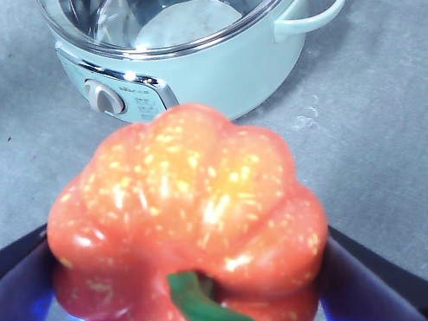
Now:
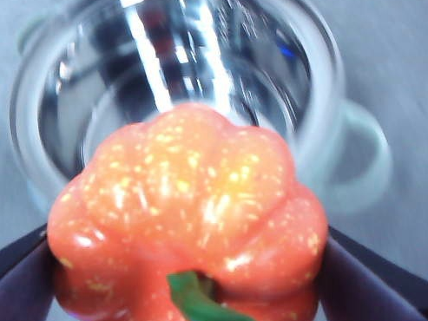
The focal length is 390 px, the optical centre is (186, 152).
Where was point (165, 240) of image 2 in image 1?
moved
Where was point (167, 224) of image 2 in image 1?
moved
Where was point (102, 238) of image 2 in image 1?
moved
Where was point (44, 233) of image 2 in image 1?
on the gripper
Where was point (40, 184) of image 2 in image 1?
[66, 35]
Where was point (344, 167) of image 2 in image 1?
[324, 41]
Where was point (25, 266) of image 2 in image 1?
on the gripper
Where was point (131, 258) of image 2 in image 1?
moved
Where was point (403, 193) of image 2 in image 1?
[374, 57]
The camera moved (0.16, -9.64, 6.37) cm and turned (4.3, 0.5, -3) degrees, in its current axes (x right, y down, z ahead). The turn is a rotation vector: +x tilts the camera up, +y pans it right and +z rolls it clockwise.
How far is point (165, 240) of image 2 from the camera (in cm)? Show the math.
Same point in image 1: it moved, so can't triangulate
Depth ~ 8.8 cm
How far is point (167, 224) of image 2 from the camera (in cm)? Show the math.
Same point in image 1: it moved, so can't triangulate
Depth ~ 8.7 cm
